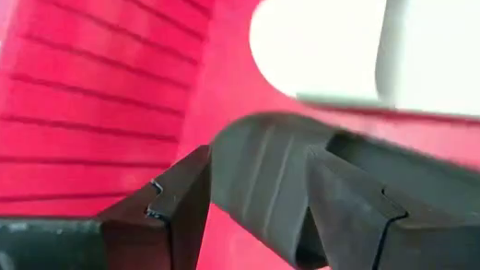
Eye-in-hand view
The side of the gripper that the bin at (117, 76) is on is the left.
